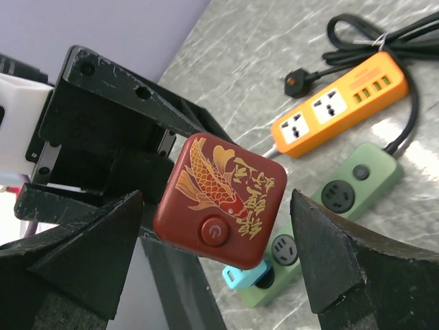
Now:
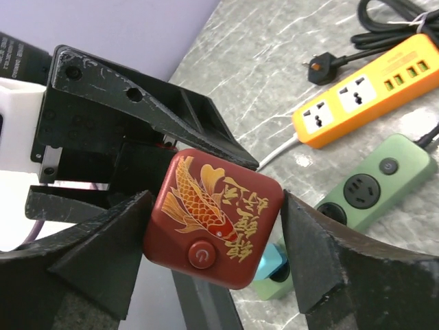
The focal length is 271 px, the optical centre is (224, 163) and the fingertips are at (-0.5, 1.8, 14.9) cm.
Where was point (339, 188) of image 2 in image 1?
[317, 195]
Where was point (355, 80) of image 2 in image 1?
[327, 93]
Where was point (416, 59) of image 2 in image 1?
[380, 74]
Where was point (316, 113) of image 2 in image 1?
[293, 124]
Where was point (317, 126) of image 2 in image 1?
[294, 137]
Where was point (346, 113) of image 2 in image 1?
[320, 124]
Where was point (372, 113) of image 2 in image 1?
[344, 123]
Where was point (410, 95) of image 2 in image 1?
[376, 107]
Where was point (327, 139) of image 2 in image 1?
[304, 148]
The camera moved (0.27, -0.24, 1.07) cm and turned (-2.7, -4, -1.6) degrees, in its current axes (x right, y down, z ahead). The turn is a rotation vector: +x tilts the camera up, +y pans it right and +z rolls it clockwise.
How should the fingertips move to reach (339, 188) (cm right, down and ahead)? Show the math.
Same point in image 1: (317, 195)
Lens distortion: small
With the camera's turn undone = (317, 195) rotated by (2.7, 4, 1.6) degrees = (337, 186)
Parallax in x = 337 - 339 = -2 px, too small to triangulate
Estimated depth: about 29.4 cm
Right of the camera: about 12.6 cm
Down from the camera: about 2.8 cm
From the fingertips = (right, down, depth) - fingertips = (12.6, 2.8, 29.4) - (-0.5, 1.8, 14.9) = (13.1, 1.0, 14.5) cm
Would the fingertips close on that exact spot? no
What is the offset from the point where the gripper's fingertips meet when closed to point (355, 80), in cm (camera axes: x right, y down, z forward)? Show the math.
Same point in image 1: (327, 93)
Lens distortion: small
With the camera's turn undone = (327, 93) rotated by (2.7, 4, 1.6) degrees = (353, 80)
Parallax in x = 353 - 355 = -2 px, too small to triangulate
Estimated depth: about 30.3 cm
Right of the camera: about 14.8 cm
Down from the camera: about -9.4 cm
From the fingertips = (right, down, depth) - fingertips = (14.8, -9.4, 30.3) - (-0.5, 1.8, 14.9) = (15.3, -11.2, 15.4) cm
Would the fingertips close on that exact spot? no
